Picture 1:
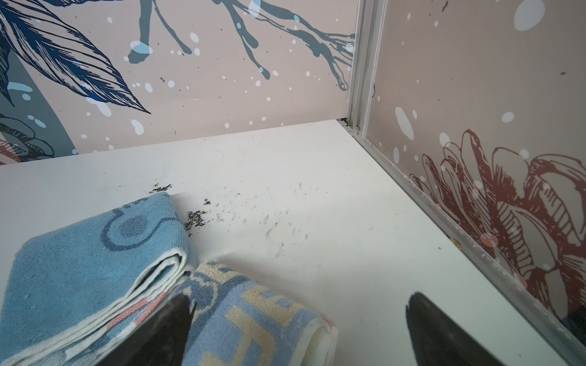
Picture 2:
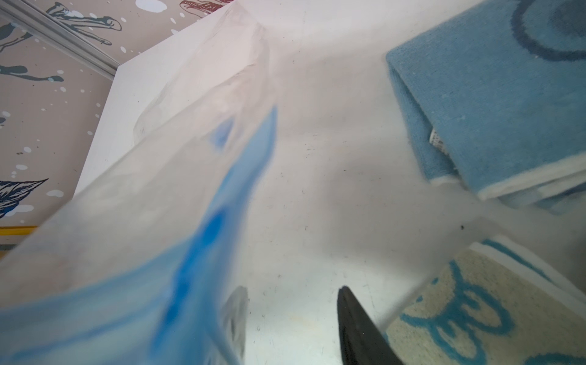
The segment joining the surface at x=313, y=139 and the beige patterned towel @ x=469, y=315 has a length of 17 centimeters.
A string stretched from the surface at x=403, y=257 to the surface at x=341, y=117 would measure 13 centimeters.
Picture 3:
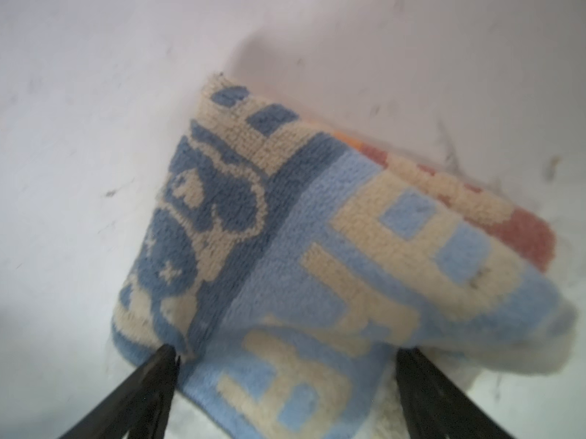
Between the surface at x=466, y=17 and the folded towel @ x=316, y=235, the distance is 9 centimeters.
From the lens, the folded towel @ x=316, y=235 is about 8 centimeters away.
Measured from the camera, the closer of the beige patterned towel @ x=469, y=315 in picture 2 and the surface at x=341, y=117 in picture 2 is the beige patterned towel @ x=469, y=315 in picture 2.
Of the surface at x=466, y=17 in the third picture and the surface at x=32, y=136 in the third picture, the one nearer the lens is the surface at x=466, y=17 in the third picture.
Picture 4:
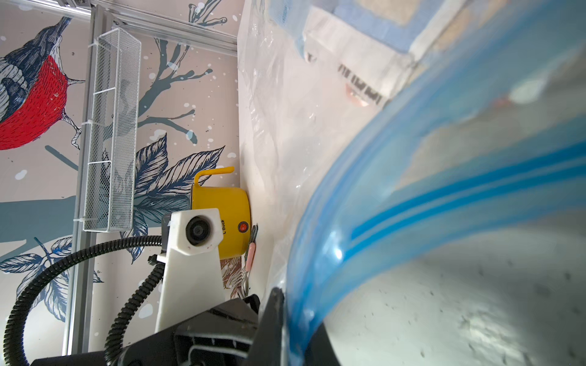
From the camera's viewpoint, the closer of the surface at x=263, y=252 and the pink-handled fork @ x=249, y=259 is the surface at x=263, y=252.
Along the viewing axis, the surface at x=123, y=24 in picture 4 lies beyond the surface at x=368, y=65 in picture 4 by 46 centimeters.
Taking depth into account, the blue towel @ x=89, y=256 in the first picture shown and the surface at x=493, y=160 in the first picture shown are 42 centimeters apart.
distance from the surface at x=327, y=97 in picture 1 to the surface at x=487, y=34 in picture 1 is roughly 30 centimeters
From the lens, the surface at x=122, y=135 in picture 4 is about 51 centimeters away.
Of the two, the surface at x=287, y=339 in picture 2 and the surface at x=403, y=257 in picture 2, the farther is the surface at x=287, y=339 in picture 2.
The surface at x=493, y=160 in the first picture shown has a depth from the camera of 24 centimeters.
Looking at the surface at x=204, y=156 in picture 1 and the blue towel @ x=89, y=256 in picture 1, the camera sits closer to the blue towel @ x=89, y=256 in picture 1.
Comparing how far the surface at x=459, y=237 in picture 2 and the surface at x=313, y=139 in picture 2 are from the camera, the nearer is the surface at x=459, y=237 in picture 2.
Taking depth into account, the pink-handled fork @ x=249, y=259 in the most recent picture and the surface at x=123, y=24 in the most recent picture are 69 centimeters apart.
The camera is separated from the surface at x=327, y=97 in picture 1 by 49 centimeters.
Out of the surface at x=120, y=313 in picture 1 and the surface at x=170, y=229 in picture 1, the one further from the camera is the surface at x=170, y=229 in picture 1.
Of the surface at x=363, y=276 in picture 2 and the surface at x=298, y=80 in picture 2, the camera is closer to the surface at x=363, y=276 in picture 2.
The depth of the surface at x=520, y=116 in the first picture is 20 centimeters.
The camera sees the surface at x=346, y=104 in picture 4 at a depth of 14 centimeters.
